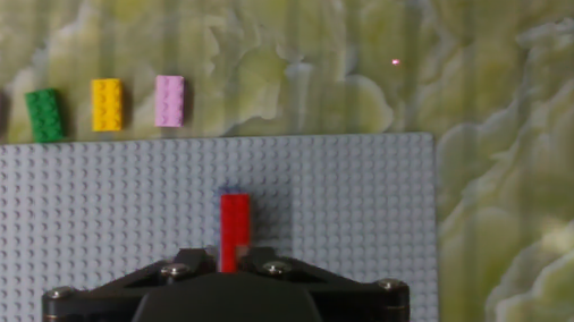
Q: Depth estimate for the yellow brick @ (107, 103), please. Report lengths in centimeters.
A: 31 cm
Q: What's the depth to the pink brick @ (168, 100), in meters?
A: 0.32 m
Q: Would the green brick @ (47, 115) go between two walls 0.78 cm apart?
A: no
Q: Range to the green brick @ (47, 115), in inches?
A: 12 in
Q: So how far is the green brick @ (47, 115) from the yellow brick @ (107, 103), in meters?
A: 0.04 m
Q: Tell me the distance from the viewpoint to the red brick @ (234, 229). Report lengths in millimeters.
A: 287 mm
